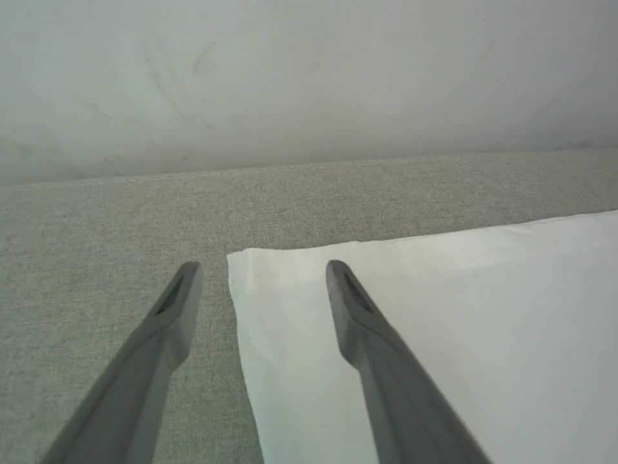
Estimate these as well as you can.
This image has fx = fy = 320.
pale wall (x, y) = (x=253, y=77)
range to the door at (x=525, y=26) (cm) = Not in view
